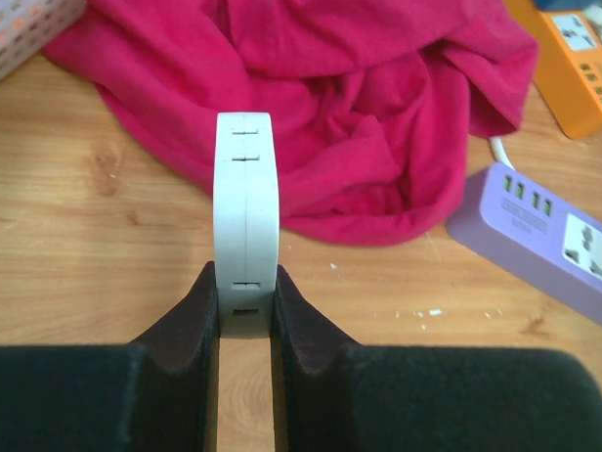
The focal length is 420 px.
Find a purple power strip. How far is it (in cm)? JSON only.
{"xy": [522, 227], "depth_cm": 25.5}
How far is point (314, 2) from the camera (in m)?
0.214
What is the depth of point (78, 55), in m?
0.226
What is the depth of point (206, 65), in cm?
22.3
